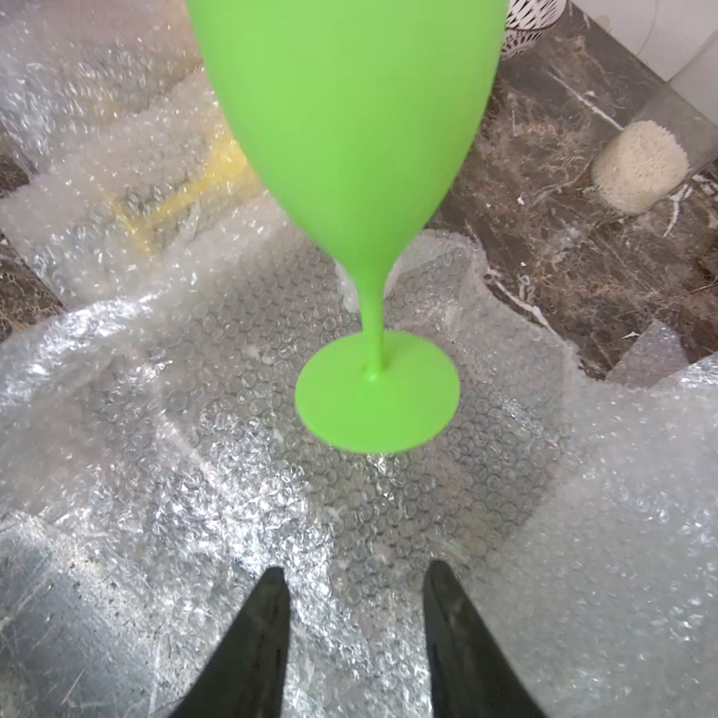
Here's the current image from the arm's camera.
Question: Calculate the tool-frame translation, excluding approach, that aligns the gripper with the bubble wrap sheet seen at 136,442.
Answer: 13.2 cm to the left and 6.2 cm down

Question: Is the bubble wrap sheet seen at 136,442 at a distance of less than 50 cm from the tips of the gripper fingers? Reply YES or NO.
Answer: YES

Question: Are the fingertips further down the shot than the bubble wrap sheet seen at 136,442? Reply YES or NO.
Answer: YES

